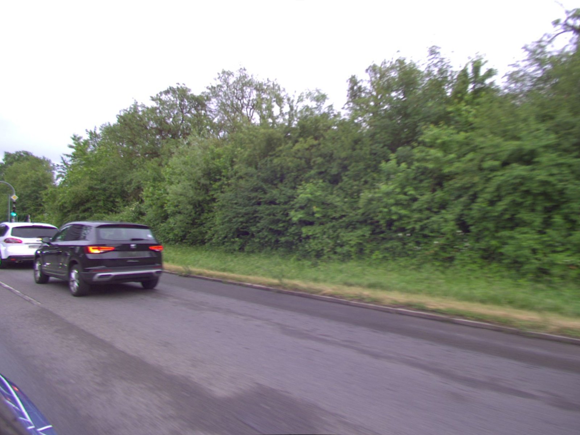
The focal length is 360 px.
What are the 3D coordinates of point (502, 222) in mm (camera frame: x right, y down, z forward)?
(5435, 109, 9055)

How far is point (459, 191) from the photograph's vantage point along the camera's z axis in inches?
389

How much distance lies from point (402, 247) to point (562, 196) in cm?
419

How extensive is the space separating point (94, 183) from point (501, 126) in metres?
26.1

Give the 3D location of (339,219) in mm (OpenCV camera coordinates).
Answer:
(1780, 69, 12911)

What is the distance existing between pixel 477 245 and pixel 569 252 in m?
1.96

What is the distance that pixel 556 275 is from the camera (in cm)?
801

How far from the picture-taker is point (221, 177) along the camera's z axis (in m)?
18.3

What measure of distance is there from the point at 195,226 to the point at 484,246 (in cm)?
1376

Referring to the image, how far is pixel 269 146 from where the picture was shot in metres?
15.3

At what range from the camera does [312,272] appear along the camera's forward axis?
10.6 meters

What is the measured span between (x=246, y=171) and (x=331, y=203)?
5.15 meters

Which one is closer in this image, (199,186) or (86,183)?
(199,186)

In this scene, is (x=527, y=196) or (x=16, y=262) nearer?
(x=527, y=196)

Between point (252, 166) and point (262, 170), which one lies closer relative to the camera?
point (262, 170)

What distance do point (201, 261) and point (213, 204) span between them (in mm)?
2742

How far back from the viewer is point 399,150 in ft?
46.5

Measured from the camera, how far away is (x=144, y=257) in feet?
25.1

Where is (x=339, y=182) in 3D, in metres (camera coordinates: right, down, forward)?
(1.96, -1.34, 14.19)

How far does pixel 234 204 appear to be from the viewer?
16.5 m

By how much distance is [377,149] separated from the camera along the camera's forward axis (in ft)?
42.0

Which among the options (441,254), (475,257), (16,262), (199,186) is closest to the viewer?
(475,257)

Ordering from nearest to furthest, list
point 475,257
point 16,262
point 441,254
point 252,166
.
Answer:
point 475,257
point 441,254
point 16,262
point 252,166
